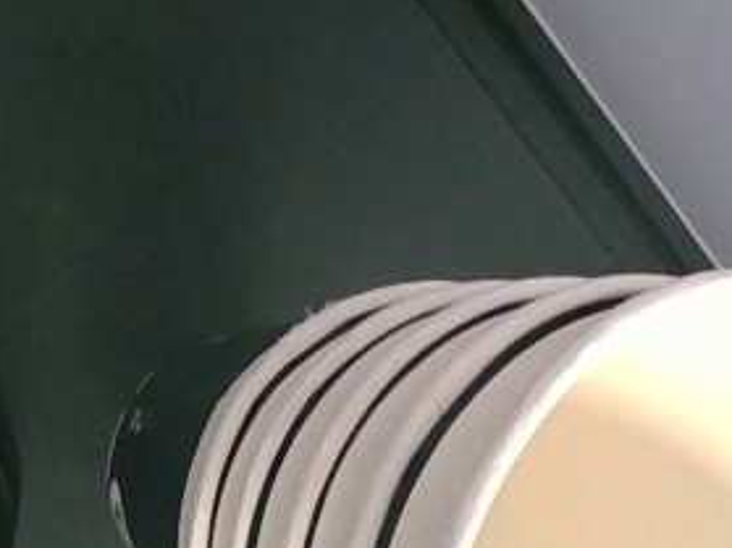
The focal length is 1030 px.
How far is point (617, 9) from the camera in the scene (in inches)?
13.55

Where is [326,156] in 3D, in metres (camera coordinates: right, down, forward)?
(-0.012, -0.035, 0.315)

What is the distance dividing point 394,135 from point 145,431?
118mm

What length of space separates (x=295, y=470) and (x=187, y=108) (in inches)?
7.48

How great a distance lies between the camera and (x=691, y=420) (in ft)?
0.525

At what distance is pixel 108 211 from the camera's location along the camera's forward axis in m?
0.295

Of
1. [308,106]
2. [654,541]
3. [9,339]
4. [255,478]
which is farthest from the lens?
[308,106]

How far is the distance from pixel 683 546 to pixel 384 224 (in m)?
0.172

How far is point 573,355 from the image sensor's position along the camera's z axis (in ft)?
0.332

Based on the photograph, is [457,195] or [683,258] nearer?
[457,195]

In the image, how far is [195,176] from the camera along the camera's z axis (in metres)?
0.303

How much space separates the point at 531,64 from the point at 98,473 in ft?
0.630

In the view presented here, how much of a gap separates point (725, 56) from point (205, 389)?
0.191m

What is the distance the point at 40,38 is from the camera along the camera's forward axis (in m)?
0.290

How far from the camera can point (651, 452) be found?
0.167 metres

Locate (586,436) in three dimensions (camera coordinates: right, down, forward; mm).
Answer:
(37, 28, 172)

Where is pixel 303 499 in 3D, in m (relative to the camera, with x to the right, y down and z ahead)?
(-0.008, 0.028, 0.125)

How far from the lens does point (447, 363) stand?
119mm

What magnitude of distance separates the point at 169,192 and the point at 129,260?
0.075ft

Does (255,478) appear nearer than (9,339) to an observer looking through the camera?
Yes

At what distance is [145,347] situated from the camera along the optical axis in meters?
0.297

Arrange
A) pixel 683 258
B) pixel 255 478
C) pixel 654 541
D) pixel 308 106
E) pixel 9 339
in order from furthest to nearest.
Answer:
pixel 683 258 > pixel 308 106 > pixel 9 339 > pixel 654 541 > pixel 255 478

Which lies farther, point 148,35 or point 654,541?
point 148,35
